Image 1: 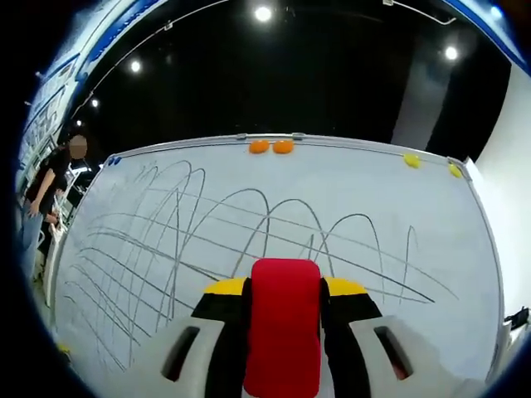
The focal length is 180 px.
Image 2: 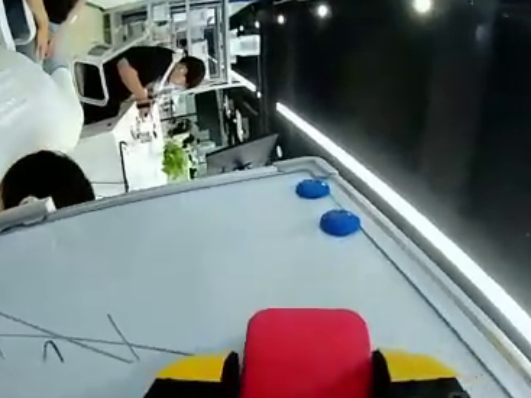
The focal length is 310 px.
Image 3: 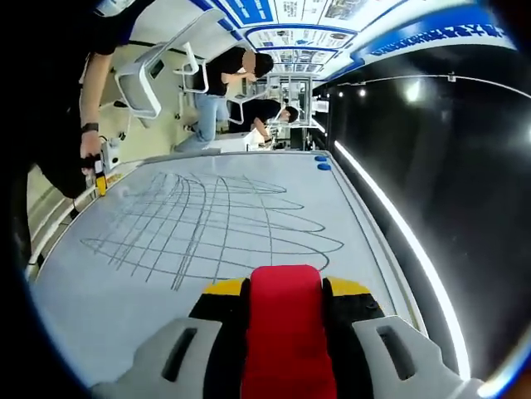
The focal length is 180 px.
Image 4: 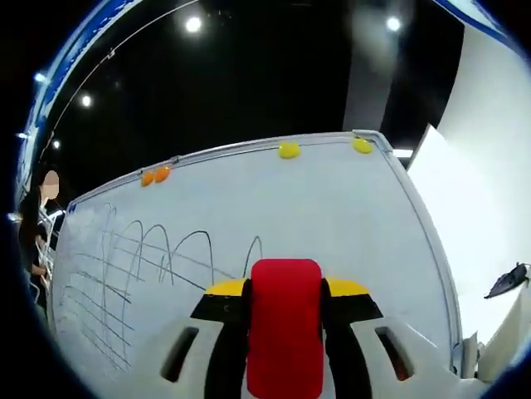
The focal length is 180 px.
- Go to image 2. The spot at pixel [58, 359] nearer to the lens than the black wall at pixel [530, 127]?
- yes
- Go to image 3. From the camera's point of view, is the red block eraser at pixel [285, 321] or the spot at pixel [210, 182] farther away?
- the spot at pixel [210, 182]
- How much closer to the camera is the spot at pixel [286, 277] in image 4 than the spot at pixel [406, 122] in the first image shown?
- 118.5 centimeters
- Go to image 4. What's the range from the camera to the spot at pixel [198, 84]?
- 92.9 centimeters
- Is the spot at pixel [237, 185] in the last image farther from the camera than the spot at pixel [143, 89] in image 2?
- no
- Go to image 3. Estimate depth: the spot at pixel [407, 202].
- 181.2 centimeters
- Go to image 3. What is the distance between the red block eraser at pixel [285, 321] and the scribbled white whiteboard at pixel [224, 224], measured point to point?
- 13.3 centimeters
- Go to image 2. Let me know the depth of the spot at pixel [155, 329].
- 13.7 centimeters
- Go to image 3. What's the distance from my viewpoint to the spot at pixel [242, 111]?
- 201.4 centimeters
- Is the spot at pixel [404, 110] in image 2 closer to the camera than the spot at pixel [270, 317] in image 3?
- no
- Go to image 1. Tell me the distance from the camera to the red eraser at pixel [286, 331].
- 8.1 centimeters
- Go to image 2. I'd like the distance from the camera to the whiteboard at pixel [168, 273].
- 17.4 centimeters
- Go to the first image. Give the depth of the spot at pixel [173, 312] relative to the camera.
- 11.6 centimeters
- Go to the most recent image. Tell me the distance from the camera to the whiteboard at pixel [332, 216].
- 16.1 centimeters
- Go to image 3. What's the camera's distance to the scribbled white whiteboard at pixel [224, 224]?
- 19.3 centimeters
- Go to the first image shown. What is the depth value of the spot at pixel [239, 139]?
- 27.2 centimeters
